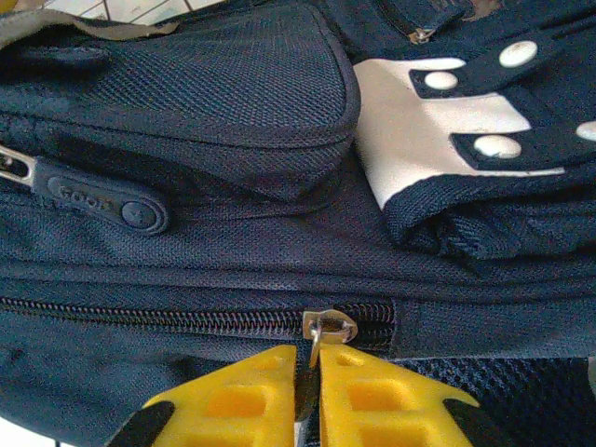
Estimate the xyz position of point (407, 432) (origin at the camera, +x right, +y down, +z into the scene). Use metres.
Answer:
(0.017, 0.032, 0.057)

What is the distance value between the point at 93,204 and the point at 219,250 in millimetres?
37

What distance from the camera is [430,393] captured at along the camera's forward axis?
64 millimetres

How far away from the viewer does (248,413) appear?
7.0 cm

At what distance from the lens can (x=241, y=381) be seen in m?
0.071

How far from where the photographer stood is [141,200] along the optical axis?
0.099 meters

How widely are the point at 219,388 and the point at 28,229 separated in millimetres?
82

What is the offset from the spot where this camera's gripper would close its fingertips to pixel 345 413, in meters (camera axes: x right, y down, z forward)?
(0.006, -0.004, -0.034)

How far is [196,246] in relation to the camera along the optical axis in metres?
0.108

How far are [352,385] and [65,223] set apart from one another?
3.69 inches

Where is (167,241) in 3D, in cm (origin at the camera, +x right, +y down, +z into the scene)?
(-3.9, 0.4, 10.8)

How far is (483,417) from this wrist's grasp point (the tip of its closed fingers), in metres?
0.045

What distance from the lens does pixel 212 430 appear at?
0.057m

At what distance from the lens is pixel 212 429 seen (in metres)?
0.057

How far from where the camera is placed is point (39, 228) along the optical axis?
0.109 meters

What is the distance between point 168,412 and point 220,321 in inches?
1.79

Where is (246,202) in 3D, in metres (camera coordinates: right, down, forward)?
(-0.015, -0.007, 0.109)

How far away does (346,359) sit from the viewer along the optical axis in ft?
0.263

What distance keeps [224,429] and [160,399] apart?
0.050 feet

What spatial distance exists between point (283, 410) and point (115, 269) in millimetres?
75
